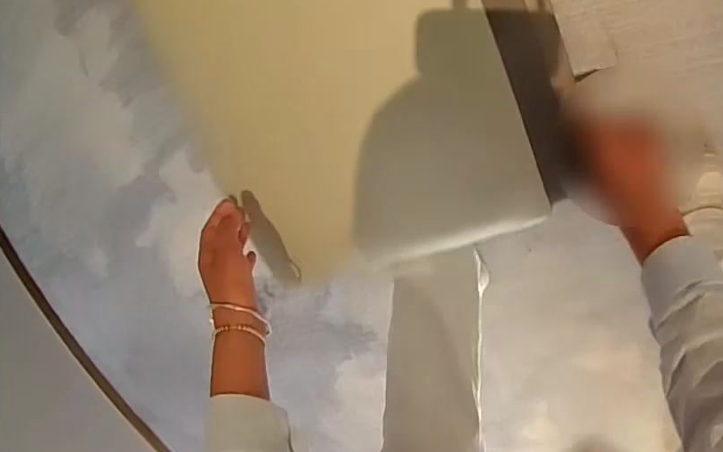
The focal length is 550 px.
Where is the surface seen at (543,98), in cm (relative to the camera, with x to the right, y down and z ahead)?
(16.4, -12.1, 47.7)

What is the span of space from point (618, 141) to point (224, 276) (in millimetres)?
348

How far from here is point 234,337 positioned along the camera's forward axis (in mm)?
428

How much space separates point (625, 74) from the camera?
750mm

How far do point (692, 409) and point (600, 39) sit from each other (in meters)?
0.635

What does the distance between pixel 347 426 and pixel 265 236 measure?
0.787 metres

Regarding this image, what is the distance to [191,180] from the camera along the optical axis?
1005 millimetres

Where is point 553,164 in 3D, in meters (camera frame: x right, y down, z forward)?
(0.185, -0.063, 0.507)

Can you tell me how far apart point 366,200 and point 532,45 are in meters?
0.215

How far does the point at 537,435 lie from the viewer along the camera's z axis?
3.745ft

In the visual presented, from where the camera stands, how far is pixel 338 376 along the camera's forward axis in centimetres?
114.4

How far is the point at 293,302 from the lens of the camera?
1.056 meters

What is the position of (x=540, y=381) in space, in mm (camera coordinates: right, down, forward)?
(368, 324, 1058)

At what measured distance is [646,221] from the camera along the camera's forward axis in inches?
15.33

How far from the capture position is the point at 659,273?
0.349 meters

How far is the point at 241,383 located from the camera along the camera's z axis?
416 mm
